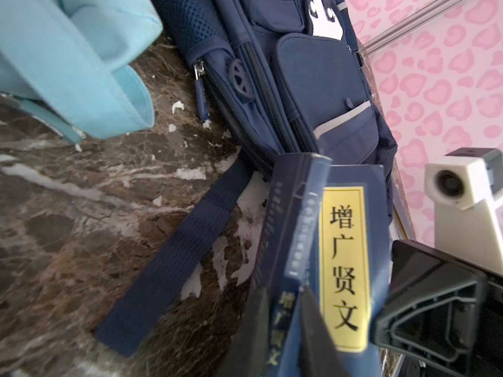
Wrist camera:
Query: Quick one: lateral offset from the jaws to the bag at pixel <55, 19>?
Result: 7.3 cm to the left.
Query: fingers to the yellow title label at pixel <351, 262> how far
Result: Around 6.2 cm, I'd say.
Query: The gripper must shift which way to line up with the zip slider at pixel <199, 69>, left or right?
Result: Left, judging by the image.
Query: In the end effector frame, what up/down move lines me up with the zip slider at pixel <199, 69>?
Result: Moving 6.7 cm up aligns it.
